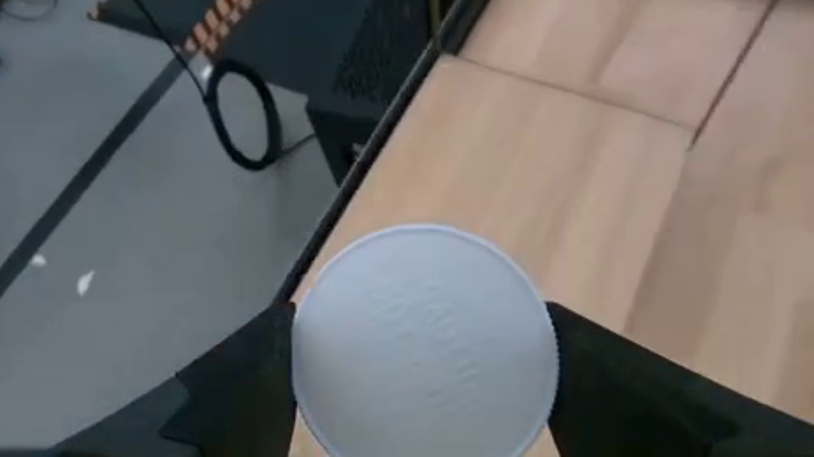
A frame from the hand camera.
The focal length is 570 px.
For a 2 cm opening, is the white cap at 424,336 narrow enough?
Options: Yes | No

No

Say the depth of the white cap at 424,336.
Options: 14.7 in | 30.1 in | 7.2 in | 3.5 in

3.5 in

